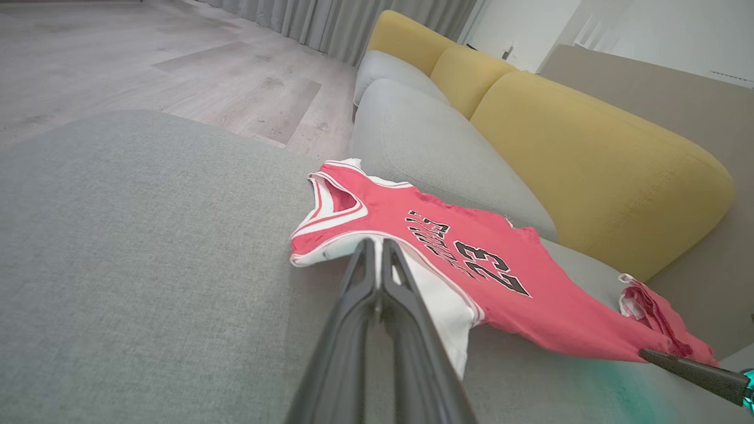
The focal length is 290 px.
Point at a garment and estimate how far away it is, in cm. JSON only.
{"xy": [456, 233], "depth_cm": 41.3}
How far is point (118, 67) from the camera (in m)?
1.180
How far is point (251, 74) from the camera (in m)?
1.754
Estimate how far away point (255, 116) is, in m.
1.339
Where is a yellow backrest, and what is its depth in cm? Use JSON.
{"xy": [632, 189], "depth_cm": 69.8}
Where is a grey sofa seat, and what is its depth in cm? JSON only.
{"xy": [163, 314], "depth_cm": 19.0}
